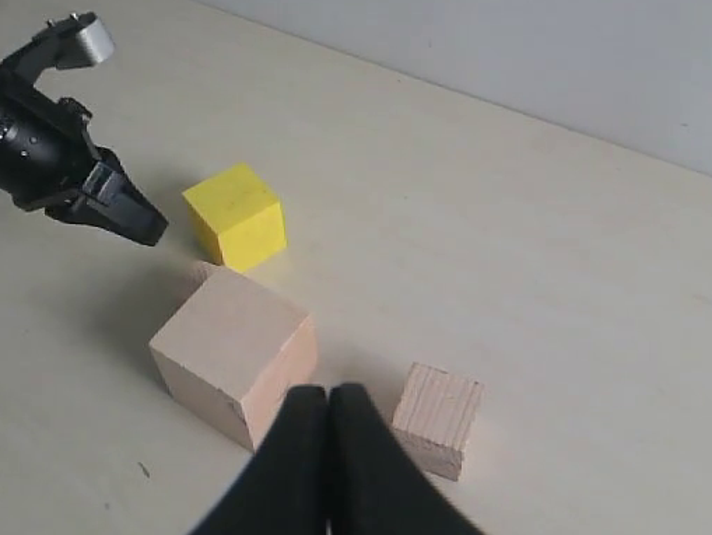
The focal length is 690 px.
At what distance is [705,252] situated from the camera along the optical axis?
0.595m

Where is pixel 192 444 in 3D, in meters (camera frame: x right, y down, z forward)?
(-0.117, 0.126, 0.494)

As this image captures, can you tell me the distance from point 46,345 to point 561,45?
518 millimetres

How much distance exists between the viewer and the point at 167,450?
1.613ft

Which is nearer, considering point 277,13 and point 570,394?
point 570,394

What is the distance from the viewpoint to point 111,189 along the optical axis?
0.446 metres

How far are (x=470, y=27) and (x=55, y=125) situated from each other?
0.418 m

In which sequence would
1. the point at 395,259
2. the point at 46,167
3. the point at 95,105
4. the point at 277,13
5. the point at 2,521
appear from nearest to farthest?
1. the point at 46,167
2. the point at 2,521
3. the point at 395,259
4. the point at 95,105
5. the point at 277,13

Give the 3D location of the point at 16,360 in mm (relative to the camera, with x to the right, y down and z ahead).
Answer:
(-269, 74, 539)

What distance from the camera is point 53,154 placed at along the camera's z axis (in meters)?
0.425

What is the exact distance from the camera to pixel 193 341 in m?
0.449

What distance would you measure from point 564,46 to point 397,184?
0.636 feet

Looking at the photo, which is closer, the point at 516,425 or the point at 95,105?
the point at 516,425

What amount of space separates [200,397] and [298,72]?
1.413 ft

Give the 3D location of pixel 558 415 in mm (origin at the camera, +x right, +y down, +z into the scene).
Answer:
(143, 105, 505)

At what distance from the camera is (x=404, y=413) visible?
1.481 ft

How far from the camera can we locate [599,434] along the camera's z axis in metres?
0.495

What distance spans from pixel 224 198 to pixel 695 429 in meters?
0.387

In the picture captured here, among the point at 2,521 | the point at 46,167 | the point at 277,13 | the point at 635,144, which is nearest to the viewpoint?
the point at 46,167

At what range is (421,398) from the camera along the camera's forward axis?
45.7 centimetres

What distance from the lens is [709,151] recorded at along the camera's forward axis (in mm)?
633

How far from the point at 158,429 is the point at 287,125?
0.345 metres

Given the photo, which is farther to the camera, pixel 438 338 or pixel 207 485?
pixel 438 338
